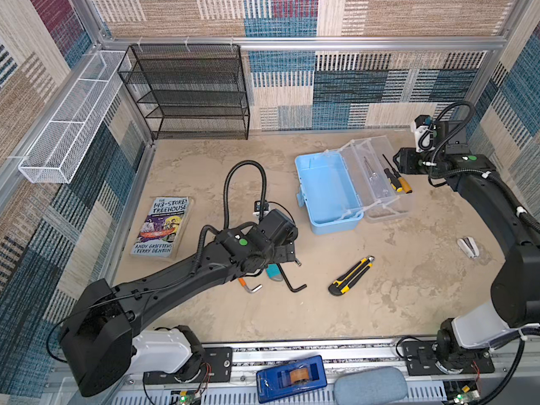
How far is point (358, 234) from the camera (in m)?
0.960
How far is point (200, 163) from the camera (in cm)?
115.1
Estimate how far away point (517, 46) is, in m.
0.931
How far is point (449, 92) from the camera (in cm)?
115.2
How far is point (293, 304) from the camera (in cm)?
84.3
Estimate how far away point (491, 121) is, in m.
1.057
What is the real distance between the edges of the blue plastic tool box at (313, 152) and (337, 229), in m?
0.284
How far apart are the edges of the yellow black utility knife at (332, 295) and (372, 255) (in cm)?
16.2
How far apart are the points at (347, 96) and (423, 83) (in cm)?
26.7
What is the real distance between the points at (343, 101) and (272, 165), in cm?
35.5
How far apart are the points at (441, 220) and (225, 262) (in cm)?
73.1
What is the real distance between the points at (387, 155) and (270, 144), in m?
0.428
